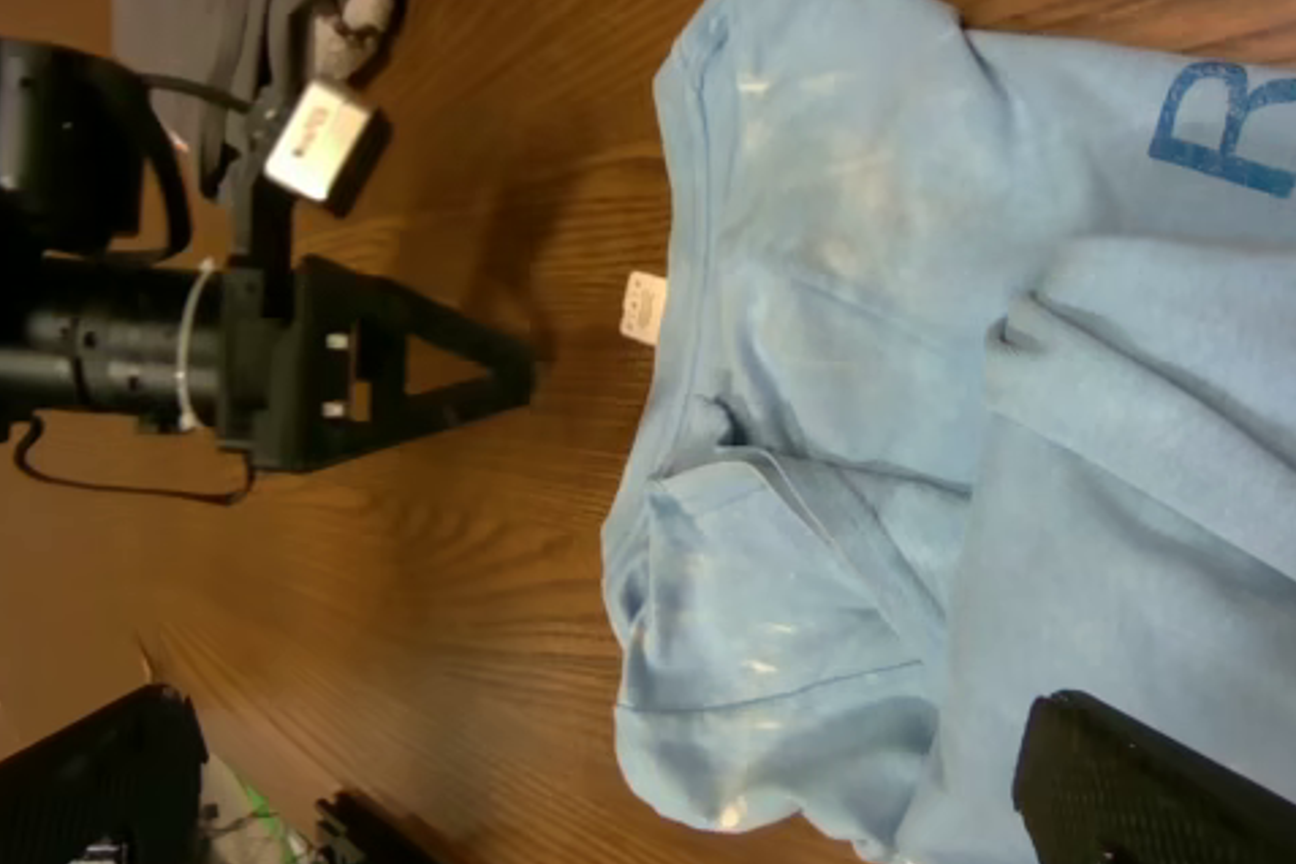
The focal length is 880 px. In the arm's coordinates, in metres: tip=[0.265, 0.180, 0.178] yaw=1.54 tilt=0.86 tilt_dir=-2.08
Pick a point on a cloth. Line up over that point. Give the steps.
Cloth: pixel (1060, 452)
Where the gripper would land: (1073, 544)
Gap right in the picture ~ -0.005 m
Gap up in the picture ~ 0.020 m
Picture right, in the arm's axes = (cos(yaw), sin(yaw)) = (cos(1.54), sin(1.54)) = (0.031, 1.000)
Picture up, in the arm's axes = (-sin(yaw), cos(yaw)) = (-1.000, 0.031)
Move = gap right * picture right + gap up * picture up = -0.005 * (0.031, 1.000) + 0.020 * (-1.000, 0.031) = (-0.020, -0.004) m
Target = tip + move = (0.265, 0.180) + (-0.020, -0.004) = (0.245, 0.176) m
Length of the move = sqrt((-0.020)**2 + (-0.004)**2) = 0.02040 m
Lined up before the move (within 0.02 m)? 0.02040 >= 0.02, so no
